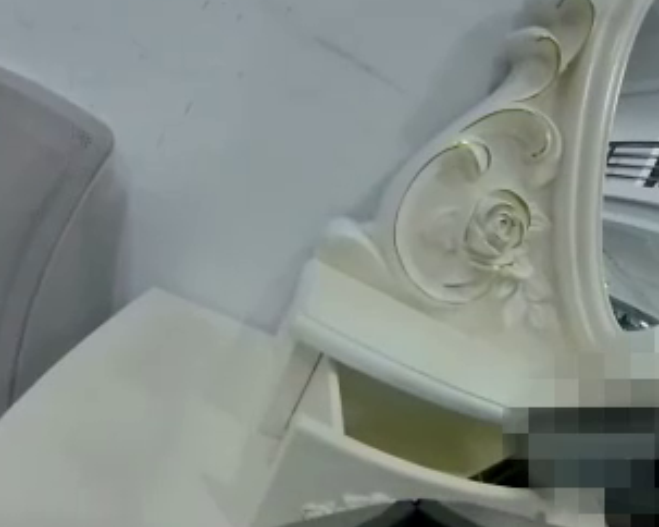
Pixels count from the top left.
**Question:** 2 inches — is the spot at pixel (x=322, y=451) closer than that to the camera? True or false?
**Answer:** False.

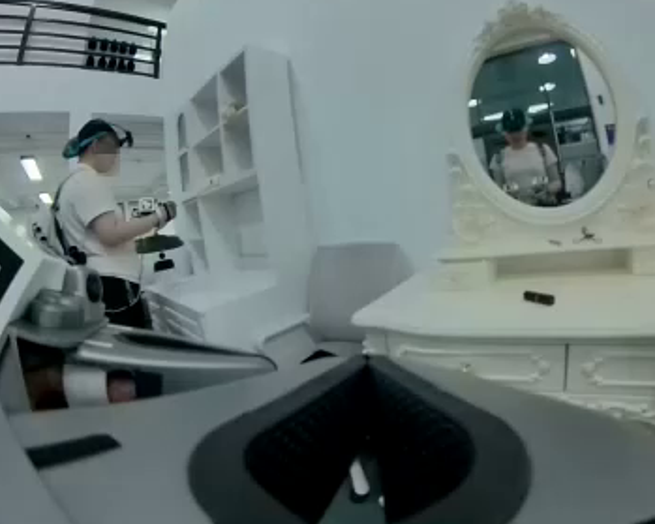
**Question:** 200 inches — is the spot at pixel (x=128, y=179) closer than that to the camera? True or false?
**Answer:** True.

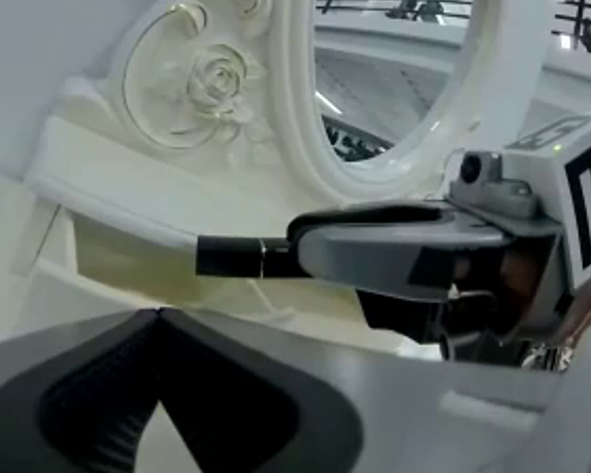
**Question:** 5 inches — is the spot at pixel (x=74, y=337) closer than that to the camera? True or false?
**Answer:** True.

